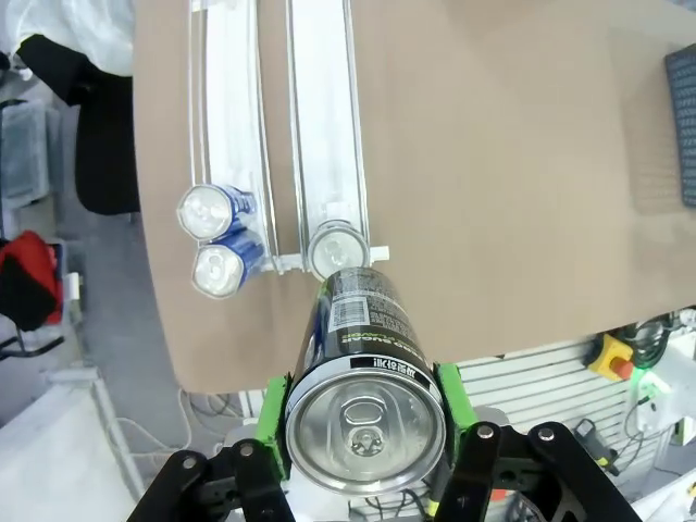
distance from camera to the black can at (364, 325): 0.147 m
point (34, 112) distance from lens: 1.036 m
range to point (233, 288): 0.349 m
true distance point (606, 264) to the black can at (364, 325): 0.540 m
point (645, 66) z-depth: 0.462 m
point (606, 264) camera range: 0.524 m
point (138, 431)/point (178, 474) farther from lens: point (138, 431)
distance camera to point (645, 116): 0.480 m
